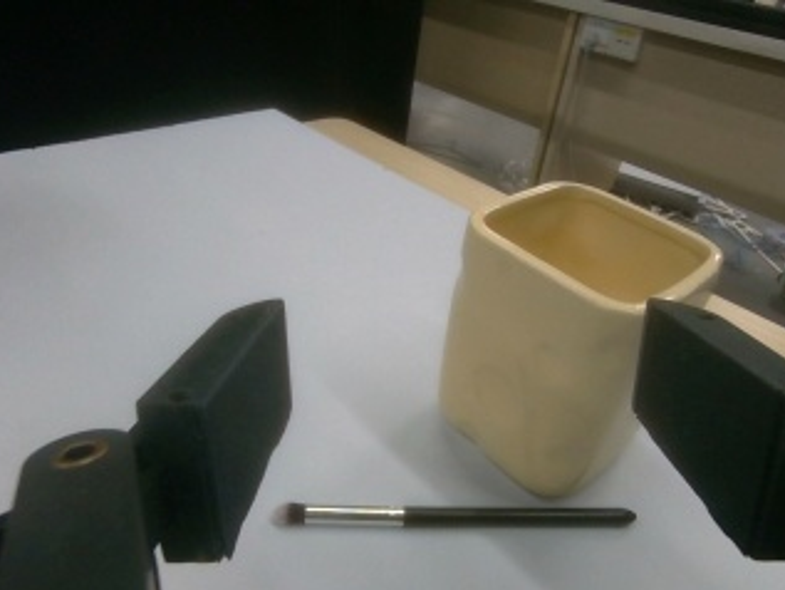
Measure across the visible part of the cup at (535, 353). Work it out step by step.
Physical size: about 13.1 cm
Endpoints: (483, 450), (620, 198)
Size in the image = sqrt((620 - 483)^2 + (450 - 198)^2) = 287 px
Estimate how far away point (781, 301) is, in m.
1.706
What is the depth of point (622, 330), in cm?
17.7
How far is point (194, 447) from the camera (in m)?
0.066
